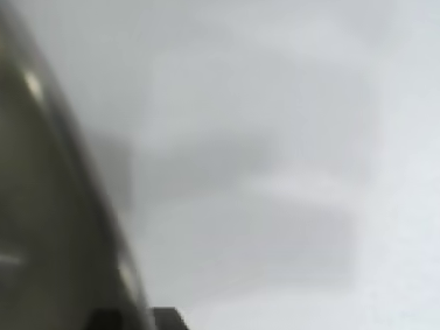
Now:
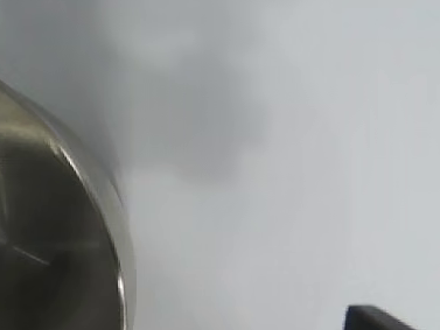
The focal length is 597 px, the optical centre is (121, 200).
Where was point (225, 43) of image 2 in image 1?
out of view
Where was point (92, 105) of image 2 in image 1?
out of view
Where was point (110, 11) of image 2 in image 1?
out of view
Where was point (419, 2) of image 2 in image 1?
out of view
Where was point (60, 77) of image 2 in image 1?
out of view
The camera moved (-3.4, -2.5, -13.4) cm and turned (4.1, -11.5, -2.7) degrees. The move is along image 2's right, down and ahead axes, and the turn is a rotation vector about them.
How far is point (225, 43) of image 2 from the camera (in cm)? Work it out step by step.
In image 1: out of view, so can't triangulate
Depth by eye ≈ 28.9 cm
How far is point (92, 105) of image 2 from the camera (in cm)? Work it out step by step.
In image 1: out of view, so can't triangulate
Depth by eye ≈ 31.0 cm
